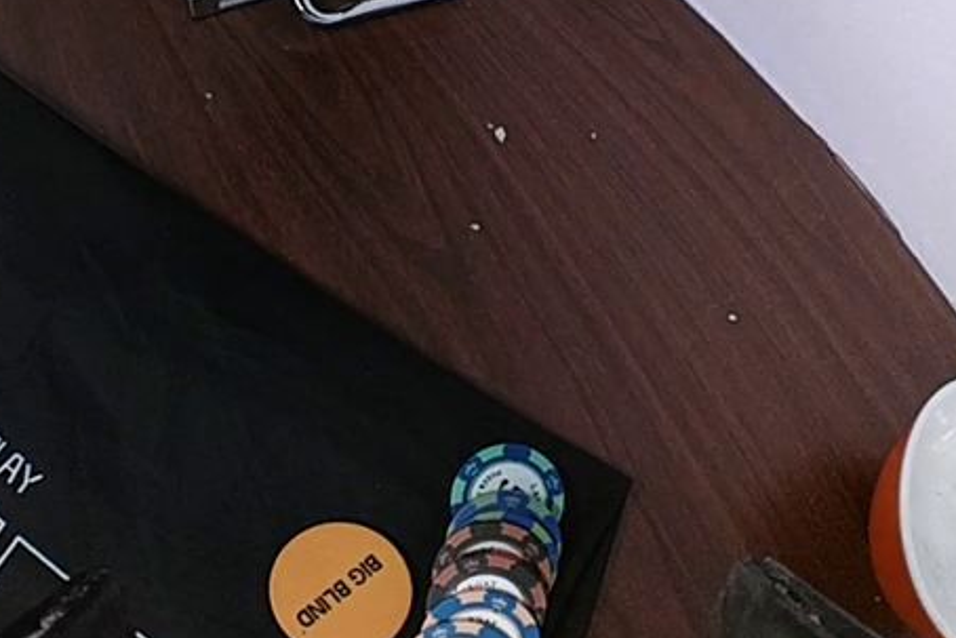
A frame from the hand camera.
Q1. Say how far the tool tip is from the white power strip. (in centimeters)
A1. no white power strip in this image

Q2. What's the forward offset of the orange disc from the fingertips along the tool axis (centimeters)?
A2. 9.4 cm

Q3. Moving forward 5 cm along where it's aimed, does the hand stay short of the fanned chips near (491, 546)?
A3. yes

